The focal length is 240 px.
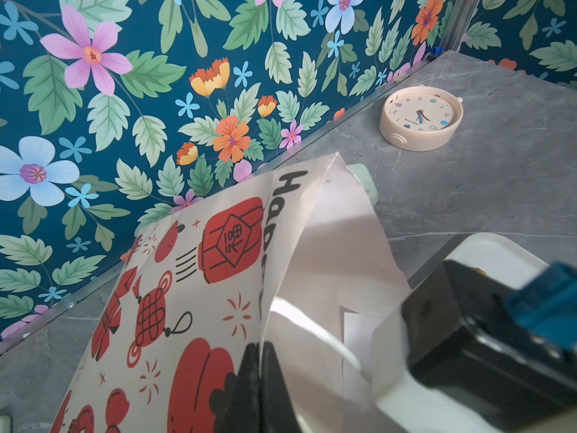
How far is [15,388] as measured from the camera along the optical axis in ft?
0.957

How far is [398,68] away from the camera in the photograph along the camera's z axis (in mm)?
593

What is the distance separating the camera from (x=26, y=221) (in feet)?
0.906

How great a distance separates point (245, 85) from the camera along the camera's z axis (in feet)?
1.209

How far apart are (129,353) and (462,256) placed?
15.45 inches

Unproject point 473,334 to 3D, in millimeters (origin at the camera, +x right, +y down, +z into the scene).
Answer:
(48, 29, 68)

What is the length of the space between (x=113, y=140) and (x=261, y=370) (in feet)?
1.115

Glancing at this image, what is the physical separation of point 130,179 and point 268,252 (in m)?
0.329

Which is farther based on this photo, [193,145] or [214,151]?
[214,151]

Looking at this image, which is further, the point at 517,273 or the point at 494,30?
the point at 494,30

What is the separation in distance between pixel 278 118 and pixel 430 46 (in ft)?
1.475

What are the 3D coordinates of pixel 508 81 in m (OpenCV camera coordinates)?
(0.428, -0.249, 0.531)

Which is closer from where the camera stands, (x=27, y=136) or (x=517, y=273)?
(x=27, y=136)

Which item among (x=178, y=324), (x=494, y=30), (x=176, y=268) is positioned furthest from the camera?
(x=494, y=30)

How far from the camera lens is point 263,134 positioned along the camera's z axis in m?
0.447

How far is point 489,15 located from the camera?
580 millimetres

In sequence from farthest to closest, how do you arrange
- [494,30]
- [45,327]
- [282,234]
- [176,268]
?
[494,30] → [45,327] → [176,268] → [282,234]

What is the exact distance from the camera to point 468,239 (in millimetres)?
353

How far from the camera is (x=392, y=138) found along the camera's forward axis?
0.458 metres

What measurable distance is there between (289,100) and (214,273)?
0.380 m

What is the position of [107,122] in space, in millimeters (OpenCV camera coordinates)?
(-225, -110, 278)

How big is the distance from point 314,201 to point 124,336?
6.60 inches

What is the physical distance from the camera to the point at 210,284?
137 mm
